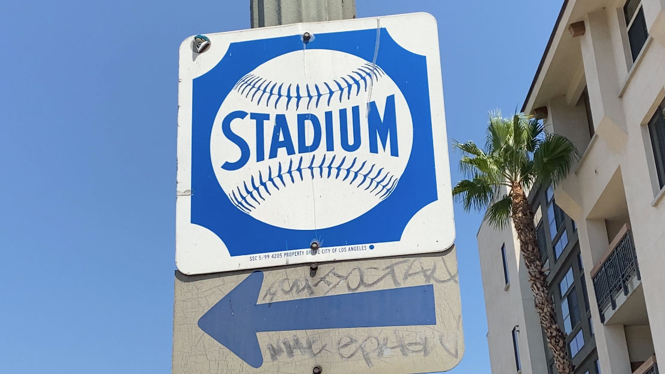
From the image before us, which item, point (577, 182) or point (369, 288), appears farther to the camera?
point (577, 182)

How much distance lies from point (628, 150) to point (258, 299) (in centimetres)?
1865

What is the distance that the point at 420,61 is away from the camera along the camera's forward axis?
317cm

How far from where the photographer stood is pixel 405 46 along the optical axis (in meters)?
3.20

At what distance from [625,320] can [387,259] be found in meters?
20.2

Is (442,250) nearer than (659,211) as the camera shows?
Yes

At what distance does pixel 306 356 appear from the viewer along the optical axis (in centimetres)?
270

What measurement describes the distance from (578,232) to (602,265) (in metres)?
1.92

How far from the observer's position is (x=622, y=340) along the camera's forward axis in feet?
71.4

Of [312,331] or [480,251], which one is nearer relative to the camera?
[312,331]

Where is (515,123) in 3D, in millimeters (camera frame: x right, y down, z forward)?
(4775, -1654, 24489)

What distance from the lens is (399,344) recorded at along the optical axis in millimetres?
2689

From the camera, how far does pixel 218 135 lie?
122 inches

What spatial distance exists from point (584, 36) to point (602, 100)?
227 centimetres

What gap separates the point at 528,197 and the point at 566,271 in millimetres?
4182

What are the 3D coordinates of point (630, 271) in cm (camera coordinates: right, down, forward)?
(654, 184, 2018)

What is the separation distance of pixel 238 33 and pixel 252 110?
1.11 feet

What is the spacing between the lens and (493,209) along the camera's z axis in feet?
82.1

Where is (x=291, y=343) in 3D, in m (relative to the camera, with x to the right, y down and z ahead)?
(-0.12, 0.45, 2.73)

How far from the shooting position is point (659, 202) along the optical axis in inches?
720

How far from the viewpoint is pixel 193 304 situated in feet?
9.27

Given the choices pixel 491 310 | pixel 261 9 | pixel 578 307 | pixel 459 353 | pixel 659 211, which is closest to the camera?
pixel 459 353

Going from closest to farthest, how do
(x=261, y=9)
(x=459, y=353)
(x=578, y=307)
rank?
(x=459, y=353) → (x=261, y=9) → (x=578, y=307)
